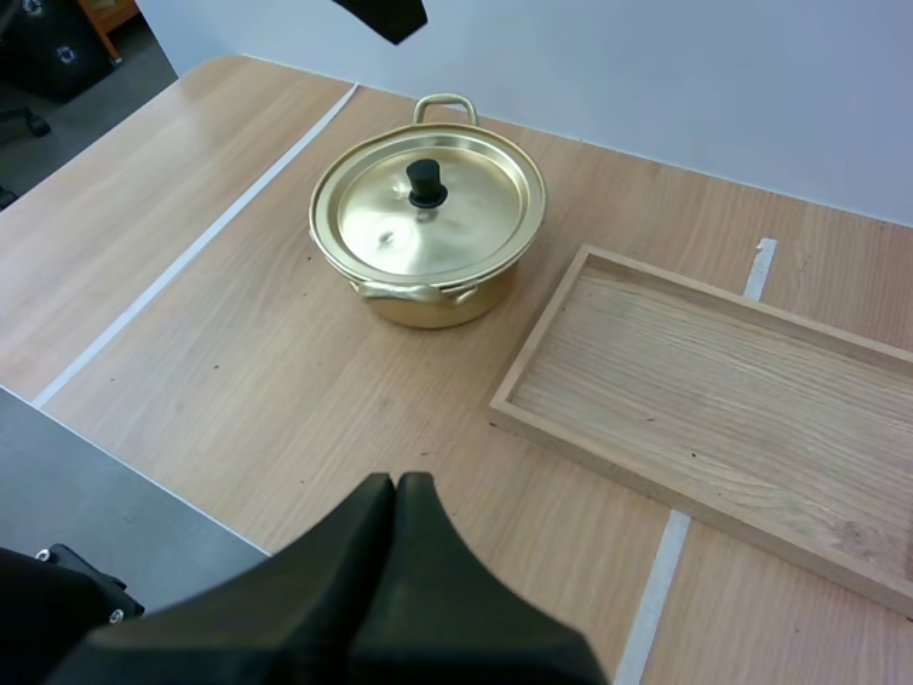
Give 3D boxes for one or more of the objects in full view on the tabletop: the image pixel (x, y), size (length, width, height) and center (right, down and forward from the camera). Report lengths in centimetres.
- gold metal pot: [430, 226]; [16.4, 16.4, 10.0]; [-1.9, -8.8, 41.6] cm

